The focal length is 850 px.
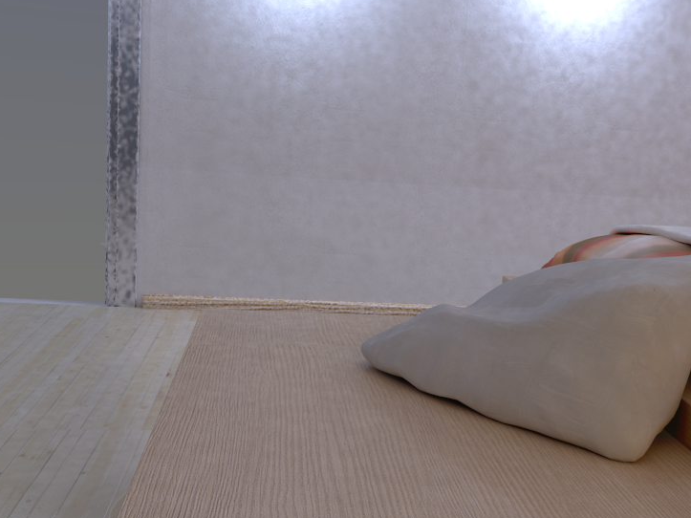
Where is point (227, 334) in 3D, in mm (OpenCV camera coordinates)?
(-198, 127, 1450)

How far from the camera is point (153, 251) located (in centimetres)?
295

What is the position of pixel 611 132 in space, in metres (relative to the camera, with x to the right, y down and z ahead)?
(0.96, -0.46, 3.01)

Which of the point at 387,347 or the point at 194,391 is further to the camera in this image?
the point at 387,347

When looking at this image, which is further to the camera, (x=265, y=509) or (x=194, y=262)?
(x=194, y=262)

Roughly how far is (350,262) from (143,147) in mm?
799

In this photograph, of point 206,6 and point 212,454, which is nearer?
point 212,454

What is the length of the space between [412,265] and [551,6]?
1.03 meters

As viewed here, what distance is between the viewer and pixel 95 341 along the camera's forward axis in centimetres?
251

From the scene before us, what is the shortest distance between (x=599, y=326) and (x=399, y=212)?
78.1 inches

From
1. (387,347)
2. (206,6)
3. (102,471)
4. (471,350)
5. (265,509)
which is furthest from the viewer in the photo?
(206,6)

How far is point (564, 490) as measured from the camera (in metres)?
0.87

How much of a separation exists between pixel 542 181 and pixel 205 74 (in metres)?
1.23

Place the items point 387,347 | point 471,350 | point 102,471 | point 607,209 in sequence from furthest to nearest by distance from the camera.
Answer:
point 607,209 → point 102,471 → point 387,347 → point 471,350

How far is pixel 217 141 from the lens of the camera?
291cm

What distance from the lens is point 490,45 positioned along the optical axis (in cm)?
293

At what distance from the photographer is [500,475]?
90cm

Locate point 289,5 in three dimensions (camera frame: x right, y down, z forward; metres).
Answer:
(-0.19, -0.85, 2.86)

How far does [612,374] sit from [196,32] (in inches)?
87.0

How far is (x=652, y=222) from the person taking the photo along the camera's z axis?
307 centimetres

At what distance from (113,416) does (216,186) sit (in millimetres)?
1189

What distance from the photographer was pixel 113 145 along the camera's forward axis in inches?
113

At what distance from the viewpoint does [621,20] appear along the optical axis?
295 centimetres
